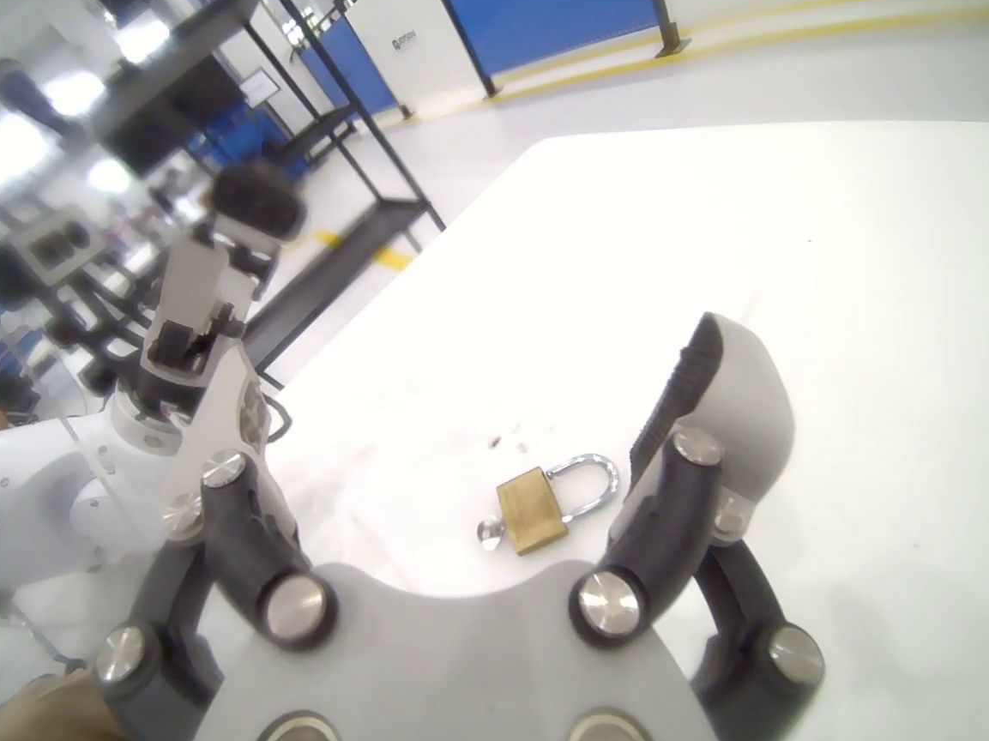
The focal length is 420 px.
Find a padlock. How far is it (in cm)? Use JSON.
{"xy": [533, 519], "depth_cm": 25.0}
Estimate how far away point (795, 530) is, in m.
0.19
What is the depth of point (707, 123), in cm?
151.8
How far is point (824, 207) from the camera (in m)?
0.29
